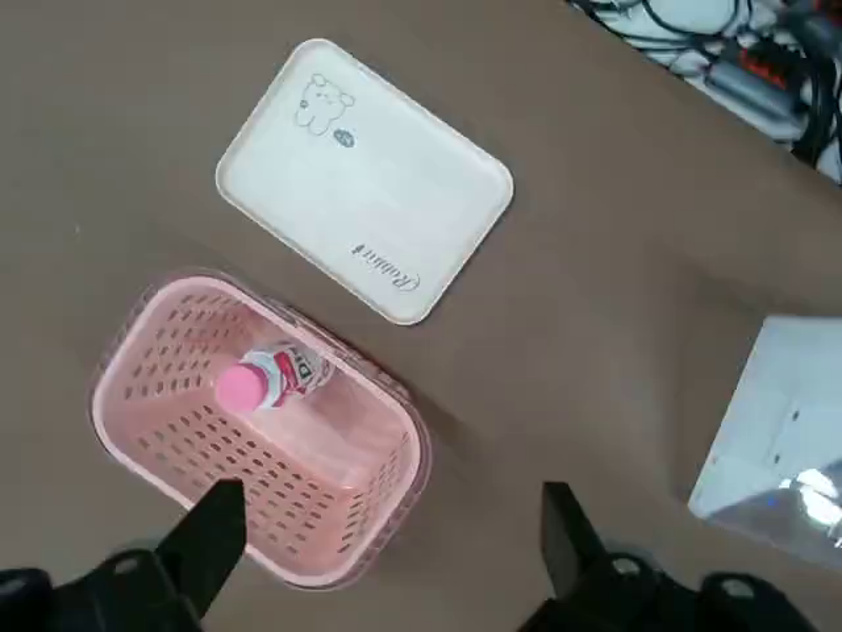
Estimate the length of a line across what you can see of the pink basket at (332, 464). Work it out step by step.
Actual size ≈ 29.6 cm
Edges: (126, 326), (399, 523)
Apparent size = √((399 - 126)² + (523 - 326)²) = 337 px
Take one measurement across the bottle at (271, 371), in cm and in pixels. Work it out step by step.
Actual size ≈ 5.2 cm
Edges: (265, 349), (281, 405)
Apparent size = √((281 - 265)² + (405 - 349)²) = 58 px
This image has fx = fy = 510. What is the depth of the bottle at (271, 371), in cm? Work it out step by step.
Distance from the camera = focal length · actual size / apparent size = 510 · 5.2 / 58 = 45.7 cm
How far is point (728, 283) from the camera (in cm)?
57.7
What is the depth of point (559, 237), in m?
0.588
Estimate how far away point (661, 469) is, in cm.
59.1
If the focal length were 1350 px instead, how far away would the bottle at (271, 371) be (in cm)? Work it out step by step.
Distance from the camera = focal length · actual size / apparent size = 1350 · 5.2 / 58 = 121.0 cm
